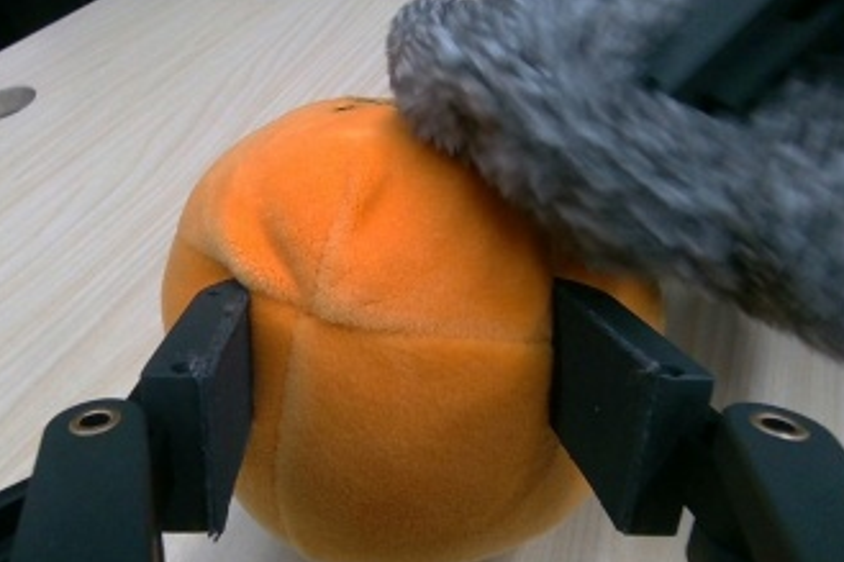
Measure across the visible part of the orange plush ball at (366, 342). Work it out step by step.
True span ~ 9.1 cm
Edge pixels: (184, 216), (586, 495)
Span in the image = sqrt((586 - 184)**2 + (495 - 216)**2) = 489 px
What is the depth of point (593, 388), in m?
0.078
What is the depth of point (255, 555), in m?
0.169
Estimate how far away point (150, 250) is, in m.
0.271
